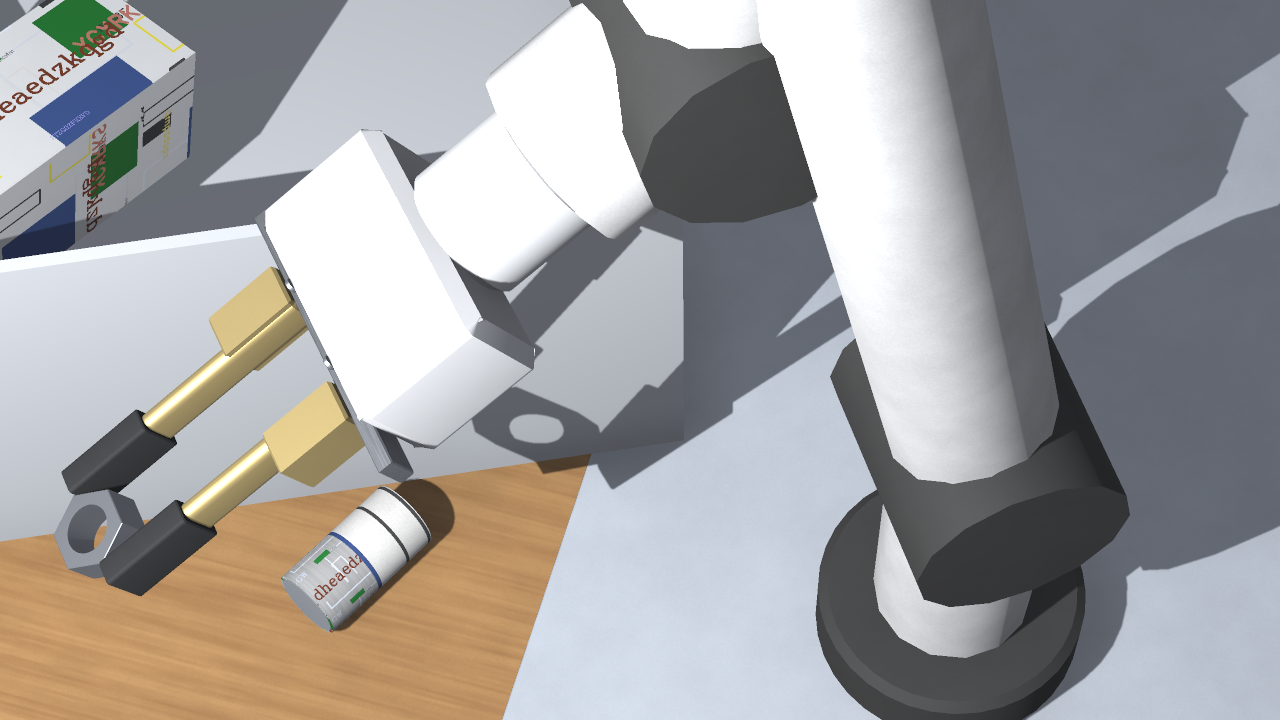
<question>Estimate depth: the battery at pixel (356, 558). I need it in metres.</question>
<answer>~1.26 meters</answer>
<question>how much deeper in the frame is the spot at pixel (225, 105) than the spot at pixel (70, 324)
I need it in metres.</question>
<answer>~0.26 meters</answer>
<question>How far is the spot at pixel (531, 295) beyond the nut at pixel (86, 525) as seen from the camera (metres)?</question>
<answer>~0.22 meters</answer>
<question>What's the depth to the spot at pixel (44, 533) (metres)?</question>
<answer>~1.31 meters</answer>
<question>So how far away from us is the spot at pixel (551, 302) in this picture (metres)?</question>
<answer>~1.20 meters</answer>
<question>What's the depth to the spot at pixel (62, 450) (metres)?</question>
<answer>~1.24 meters</answer>
